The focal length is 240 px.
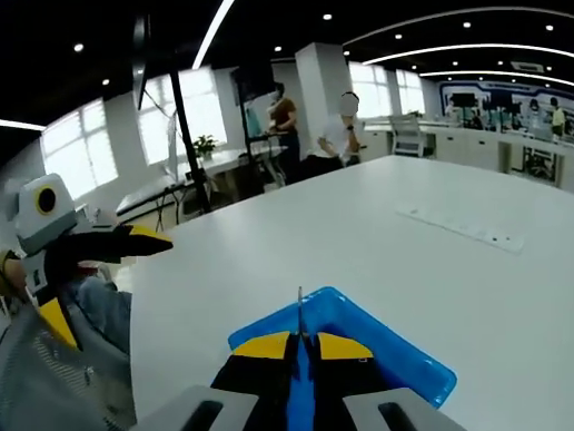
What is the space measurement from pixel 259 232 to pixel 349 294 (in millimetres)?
285

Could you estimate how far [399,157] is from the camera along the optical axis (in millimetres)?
1012

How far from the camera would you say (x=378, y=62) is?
172.44 inches

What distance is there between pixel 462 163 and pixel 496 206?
199.4 centimetres

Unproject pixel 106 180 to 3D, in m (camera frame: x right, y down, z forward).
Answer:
(-3.188, -0.610, 3.205)

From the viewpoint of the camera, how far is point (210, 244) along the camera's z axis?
51.2cm

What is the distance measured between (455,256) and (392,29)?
422.2cm

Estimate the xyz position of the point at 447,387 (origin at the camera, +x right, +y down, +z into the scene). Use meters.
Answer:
(0.110, 0.120, 0.101)

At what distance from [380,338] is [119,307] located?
33.43 inches

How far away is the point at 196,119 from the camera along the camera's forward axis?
3733 mm

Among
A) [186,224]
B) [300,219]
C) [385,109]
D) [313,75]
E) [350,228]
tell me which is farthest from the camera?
[385,109]

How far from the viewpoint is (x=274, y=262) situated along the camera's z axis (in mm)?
401

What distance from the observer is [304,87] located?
3627 mm

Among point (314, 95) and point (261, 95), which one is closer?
point (261, 95)

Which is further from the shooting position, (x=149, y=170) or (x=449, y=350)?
(x=149, y=170)

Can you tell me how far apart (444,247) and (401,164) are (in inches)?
25.48

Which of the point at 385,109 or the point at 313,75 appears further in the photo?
the point at 385,109

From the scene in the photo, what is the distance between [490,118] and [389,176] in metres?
4.987

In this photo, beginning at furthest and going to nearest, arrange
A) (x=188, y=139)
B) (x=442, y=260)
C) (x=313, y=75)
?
1. (x=313, y=75)
2. (x=188, y=139)
3. (x=442, y=260)

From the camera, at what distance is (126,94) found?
9.814ft

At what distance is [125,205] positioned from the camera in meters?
0.689

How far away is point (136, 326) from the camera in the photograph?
284mm

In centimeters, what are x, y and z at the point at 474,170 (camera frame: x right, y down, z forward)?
(70.7, -17.4, 67.3)
